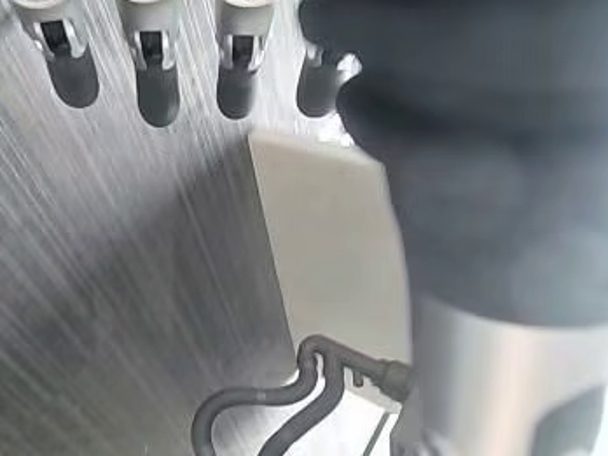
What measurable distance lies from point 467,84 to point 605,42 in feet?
0.036

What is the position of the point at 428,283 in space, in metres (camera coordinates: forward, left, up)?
(0.069, -0.015, -0.007)

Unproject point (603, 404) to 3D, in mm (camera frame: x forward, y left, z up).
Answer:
(74, -37, -22)

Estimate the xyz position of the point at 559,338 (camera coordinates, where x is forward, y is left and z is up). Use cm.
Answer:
(6.5, -2.8, -1.2)

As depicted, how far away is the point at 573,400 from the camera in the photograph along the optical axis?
0.230 feet

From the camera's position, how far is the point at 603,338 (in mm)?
66

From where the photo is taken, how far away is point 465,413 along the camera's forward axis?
7.4cm

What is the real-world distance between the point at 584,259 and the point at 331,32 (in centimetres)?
3.6

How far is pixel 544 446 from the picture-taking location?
0.073 meters

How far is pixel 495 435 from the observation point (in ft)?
0.241

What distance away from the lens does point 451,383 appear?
0.242 feet

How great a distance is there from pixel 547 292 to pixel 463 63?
27mm

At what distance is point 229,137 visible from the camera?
1249 millimetres

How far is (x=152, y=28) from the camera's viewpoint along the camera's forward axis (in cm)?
15.1

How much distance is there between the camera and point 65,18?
0.136m

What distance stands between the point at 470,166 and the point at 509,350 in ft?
0.077
